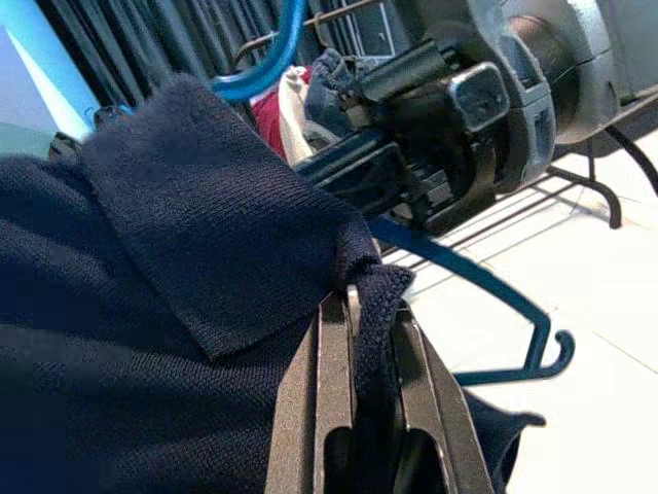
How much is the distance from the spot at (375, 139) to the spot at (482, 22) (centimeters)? roughly 4.5 cm
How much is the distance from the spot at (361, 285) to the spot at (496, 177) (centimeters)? roughly 7.7 cm
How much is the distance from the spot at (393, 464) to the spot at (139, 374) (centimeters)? roughly 6.8 cm
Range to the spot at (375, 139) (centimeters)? Roughly 13.0 cm.
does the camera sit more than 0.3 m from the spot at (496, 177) no
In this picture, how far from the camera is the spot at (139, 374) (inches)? Estimated at 4.1 in.
